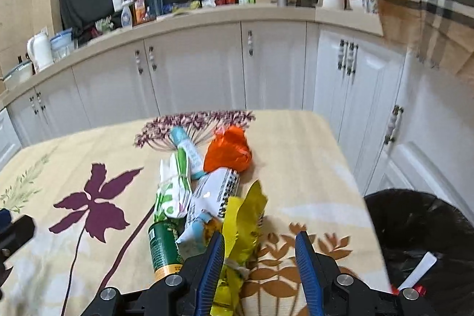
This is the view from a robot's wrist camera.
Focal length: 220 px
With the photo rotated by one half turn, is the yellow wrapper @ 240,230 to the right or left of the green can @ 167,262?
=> Left
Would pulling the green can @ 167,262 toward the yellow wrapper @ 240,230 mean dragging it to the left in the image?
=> No
